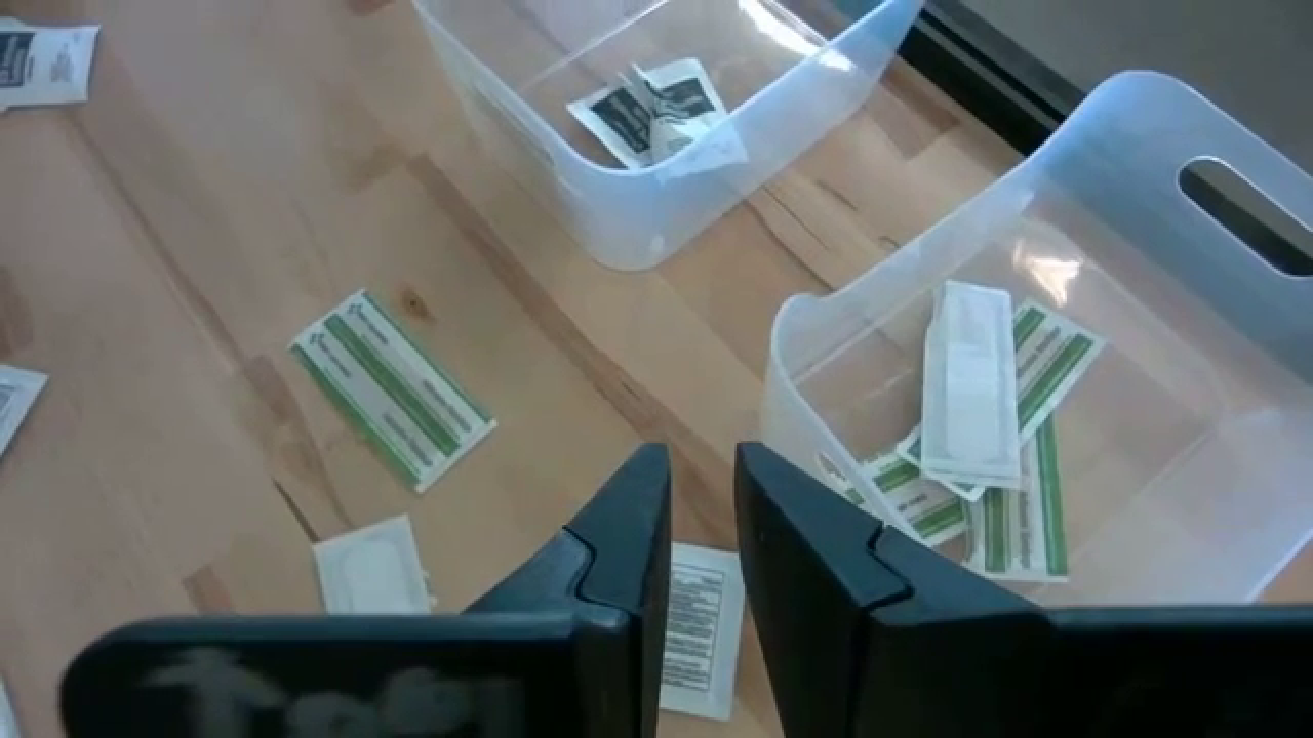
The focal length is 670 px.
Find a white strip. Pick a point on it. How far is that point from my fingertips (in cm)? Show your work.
Where the fingertips would meet: at (718, 477), depth ≈ 10.9 cm
White strip: at (372, 570), depth ≈ 24.4 cm
Forward = object depth - fingertip depth = 24.4 - 10.9 = 13.5 cm
Right of the fingertips ≈ -11.4 cm
Down from the fingertips ≈ 5.8 cm
Distance = √(forward² + right² + down²) = √(13.5² + (-11.4)² + 5.8²) = 18.6 cm
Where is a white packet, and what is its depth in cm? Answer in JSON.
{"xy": [48, 54], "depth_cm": 33.3}
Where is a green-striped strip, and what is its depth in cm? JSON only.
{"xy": [394, 386], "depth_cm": 27.1}
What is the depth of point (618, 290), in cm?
29.2
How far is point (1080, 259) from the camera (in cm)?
29.9
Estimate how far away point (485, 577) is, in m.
0.244
